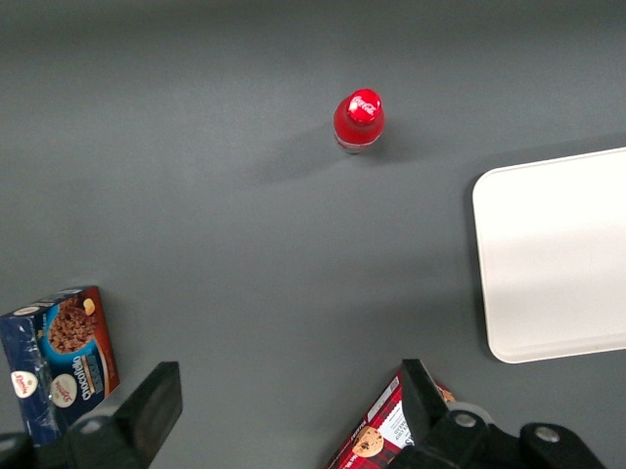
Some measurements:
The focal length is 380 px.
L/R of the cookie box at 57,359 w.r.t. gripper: Left
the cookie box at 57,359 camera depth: 0.46 metres
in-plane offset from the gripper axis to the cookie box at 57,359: Left 0.30 metres and down 0.14 metres
